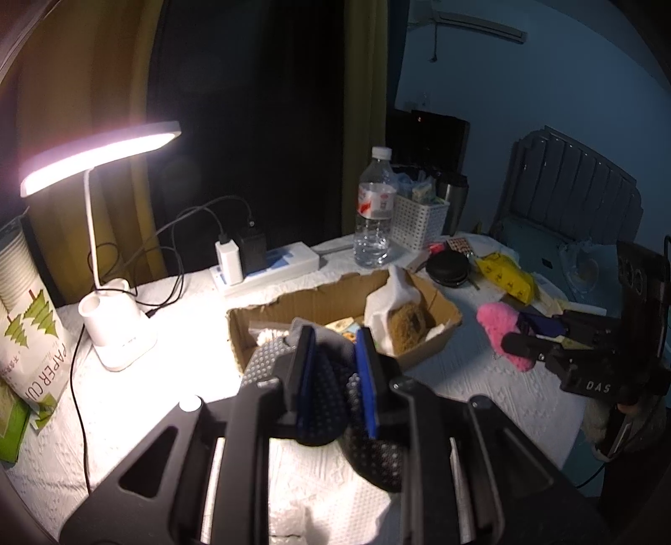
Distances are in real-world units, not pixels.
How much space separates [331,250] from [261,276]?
178 millimetres

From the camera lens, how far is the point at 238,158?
732 millimetres

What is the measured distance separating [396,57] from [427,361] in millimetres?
1740

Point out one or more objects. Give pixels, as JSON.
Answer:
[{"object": "cardboard box", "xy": [427, 340]}, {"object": "lit desk lamp", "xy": [113, 326]}]

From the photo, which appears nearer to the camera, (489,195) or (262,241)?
(262,241)

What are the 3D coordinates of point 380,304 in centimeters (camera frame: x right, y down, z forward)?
(6.0, 4.3, 32.3)

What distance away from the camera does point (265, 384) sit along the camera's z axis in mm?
79

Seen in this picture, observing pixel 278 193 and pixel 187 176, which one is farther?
pixel 278 193

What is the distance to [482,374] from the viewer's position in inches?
11.43

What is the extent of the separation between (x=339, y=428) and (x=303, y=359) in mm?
30

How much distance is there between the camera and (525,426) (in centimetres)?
21.2

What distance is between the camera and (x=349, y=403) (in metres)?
0.094

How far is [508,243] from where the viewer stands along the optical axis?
1371 mm

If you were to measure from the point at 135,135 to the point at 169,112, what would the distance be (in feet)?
1.814

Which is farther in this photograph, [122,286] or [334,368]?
[122,286]

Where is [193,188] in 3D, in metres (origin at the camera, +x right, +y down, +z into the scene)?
(-0.420, -0.245, 0.661)

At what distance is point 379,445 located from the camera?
7.7 centimetres

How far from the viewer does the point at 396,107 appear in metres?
1.546
